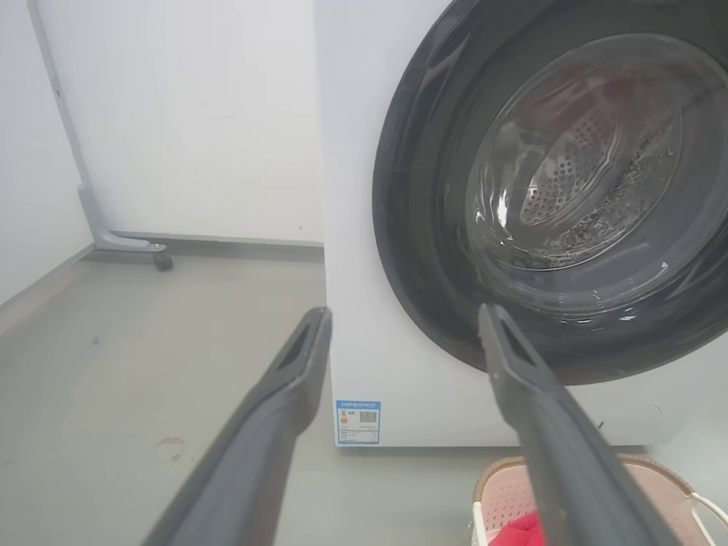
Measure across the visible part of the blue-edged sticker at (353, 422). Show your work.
Real size ≈ 6.7 cm
Edges: (337, 422), (379, 422)
Size in the image = 379 - 337 = 42 px
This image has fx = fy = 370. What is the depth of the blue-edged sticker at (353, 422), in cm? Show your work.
Depth = focal length * real size / size in the image = 370 * 6.7 / 42 = 59.0 cm
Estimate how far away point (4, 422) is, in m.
0.630
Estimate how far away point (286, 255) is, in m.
1.197
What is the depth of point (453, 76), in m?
0.305
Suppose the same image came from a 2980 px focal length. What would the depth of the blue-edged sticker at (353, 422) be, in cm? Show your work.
Depth = focal length * real size / size in the image = 2980 * 6.7 / 42 = 475.4 cm
